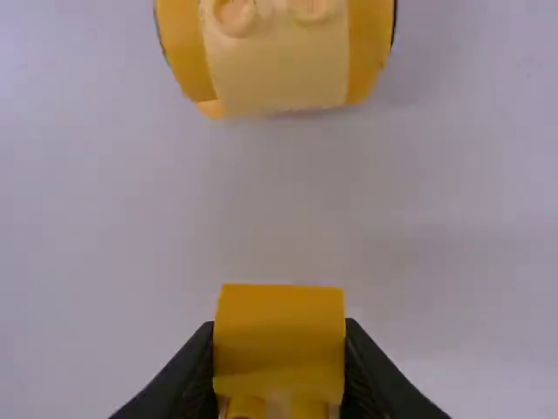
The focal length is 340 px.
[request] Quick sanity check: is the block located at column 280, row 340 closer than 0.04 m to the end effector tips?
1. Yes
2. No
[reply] 1
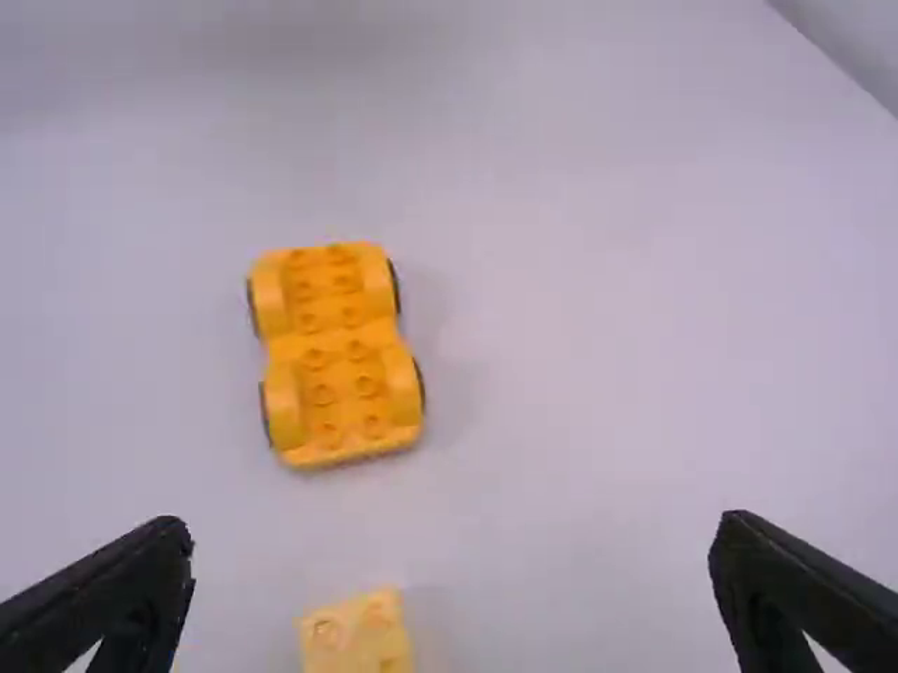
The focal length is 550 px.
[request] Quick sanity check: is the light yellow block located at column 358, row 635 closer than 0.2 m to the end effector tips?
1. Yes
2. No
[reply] 1
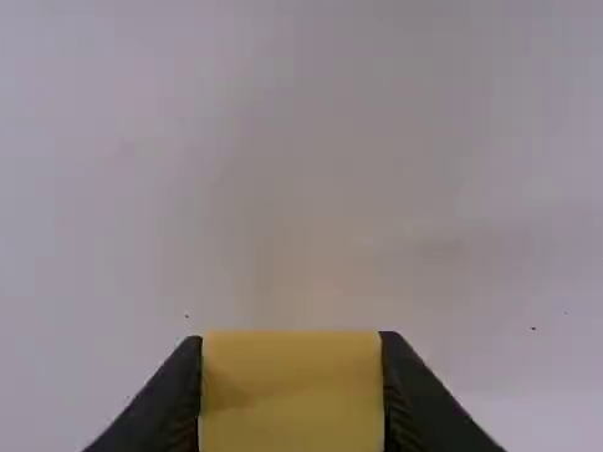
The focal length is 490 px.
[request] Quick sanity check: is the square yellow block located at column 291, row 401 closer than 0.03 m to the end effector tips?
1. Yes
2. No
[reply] 1
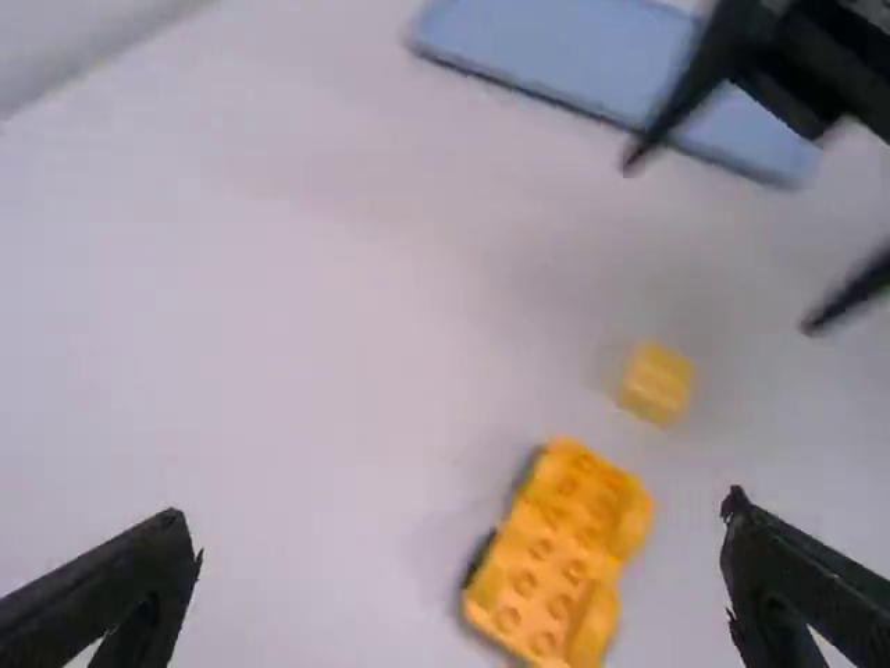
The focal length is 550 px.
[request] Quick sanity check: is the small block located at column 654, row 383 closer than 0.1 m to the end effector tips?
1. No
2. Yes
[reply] 1
